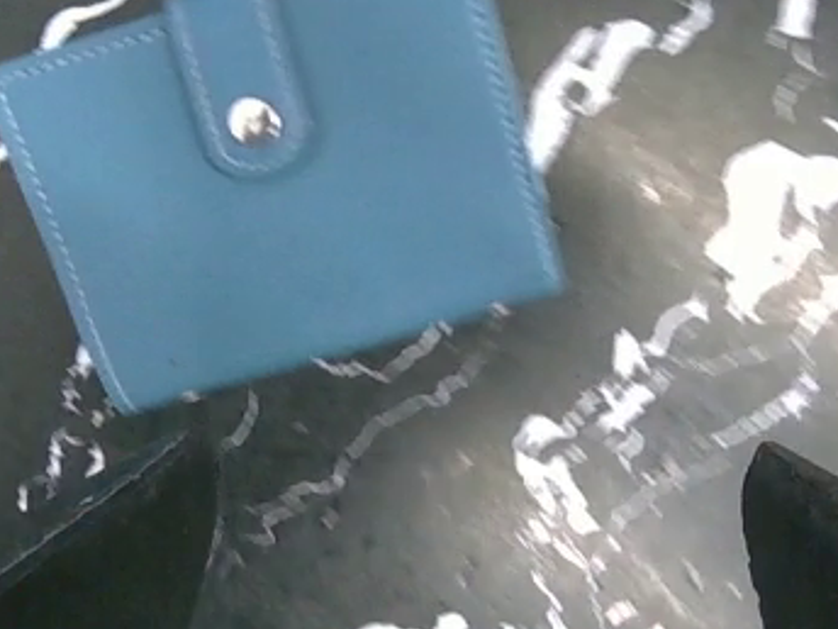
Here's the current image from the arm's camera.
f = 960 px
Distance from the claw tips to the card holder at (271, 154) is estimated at 9 cm.
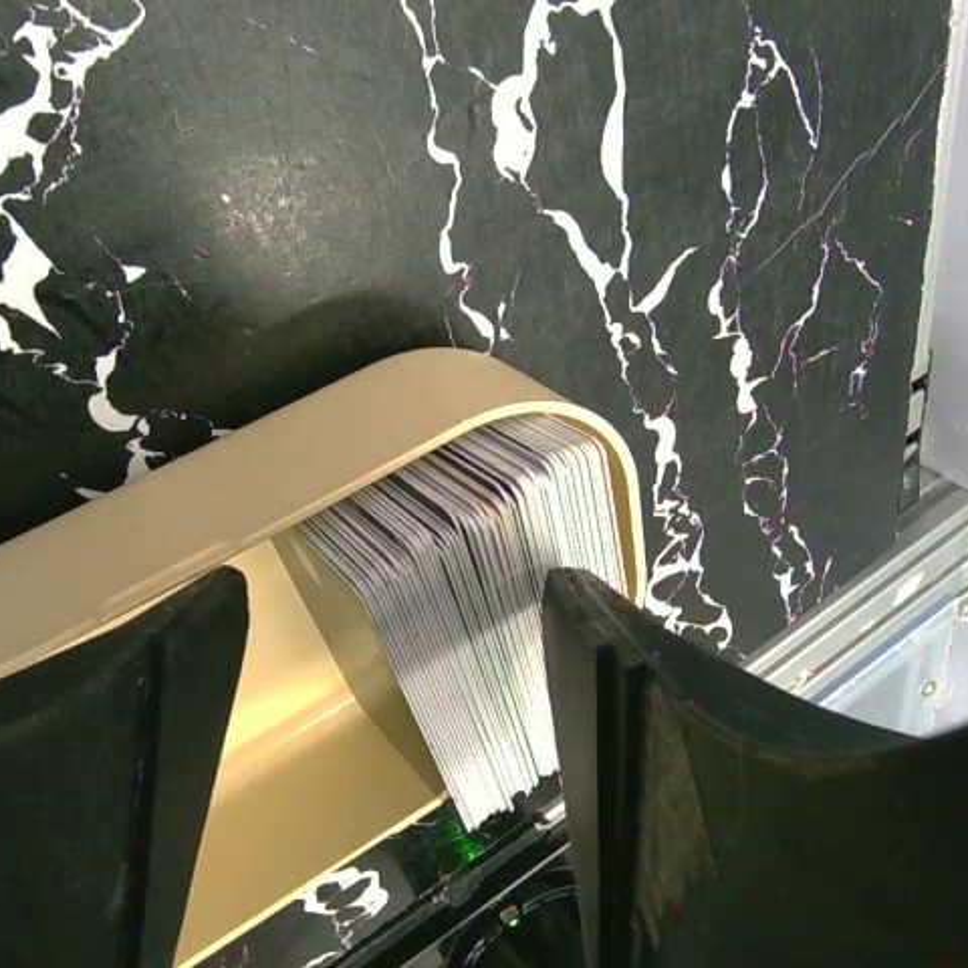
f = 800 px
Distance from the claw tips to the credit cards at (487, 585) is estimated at 2 cm.
